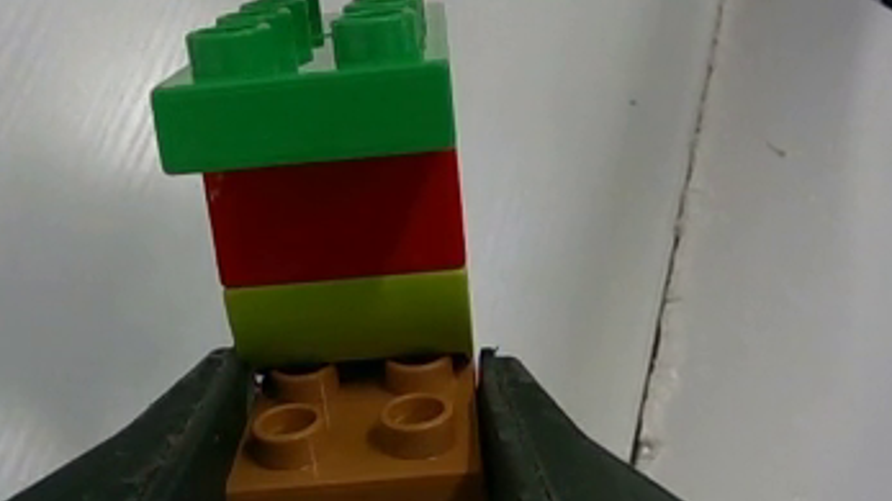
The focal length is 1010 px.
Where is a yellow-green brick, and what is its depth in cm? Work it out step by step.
Location: (381, 317)
Endpoints: (231, 327), (467, 311)
Span in pixels = sqrt((467 - 231)^2 + (327 - 311)^2) = 237 px
Actual span: about 3.1 cm
Depth = focal length * actual span / span in pixels = 1010 * 3.1 / 237 = 13.2 cm
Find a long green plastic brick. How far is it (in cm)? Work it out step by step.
Location: (250, 106)
Endpoints: (153, 92), (447, 63)
Span in pixels = sqrt((447 - 153)^2 + (92 - 63)^2) = 295 px
Actual span: about 3.1 cm
Depth = focal length * actual span / span in pixels = 1010 * 3.1 / 295 = 10.6 cm
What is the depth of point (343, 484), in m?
0.119
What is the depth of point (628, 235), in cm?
43.4
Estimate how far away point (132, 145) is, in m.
0.371
